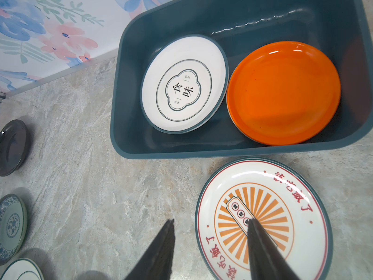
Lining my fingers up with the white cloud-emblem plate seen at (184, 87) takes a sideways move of 0.039 meters to the left.
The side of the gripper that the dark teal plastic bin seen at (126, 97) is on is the left.
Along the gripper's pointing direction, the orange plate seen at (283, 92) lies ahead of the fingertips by 0.179 meters.
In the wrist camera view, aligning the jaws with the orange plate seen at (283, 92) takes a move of 0.118 meters to the right and 0.041 meters up.
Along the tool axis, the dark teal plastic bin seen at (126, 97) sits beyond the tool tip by 0.229 meters.
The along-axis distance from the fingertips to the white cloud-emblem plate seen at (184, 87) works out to 0.242 meters.
